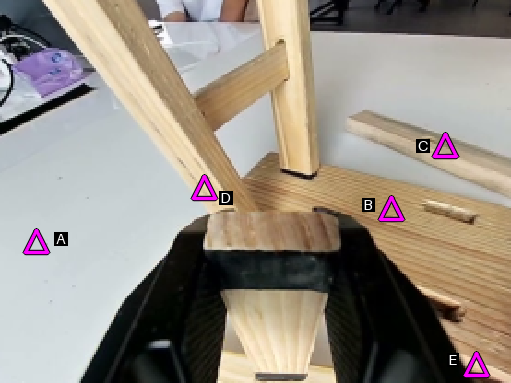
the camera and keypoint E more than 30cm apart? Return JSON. {"value": false}
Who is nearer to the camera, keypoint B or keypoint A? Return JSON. {"value": "keypoint B"}
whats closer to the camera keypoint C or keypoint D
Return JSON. {"value": "keypoint D"}
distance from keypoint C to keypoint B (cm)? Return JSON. {"value_cm": 11.5}
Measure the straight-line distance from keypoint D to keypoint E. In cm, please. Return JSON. {"value_cm": 18.4}
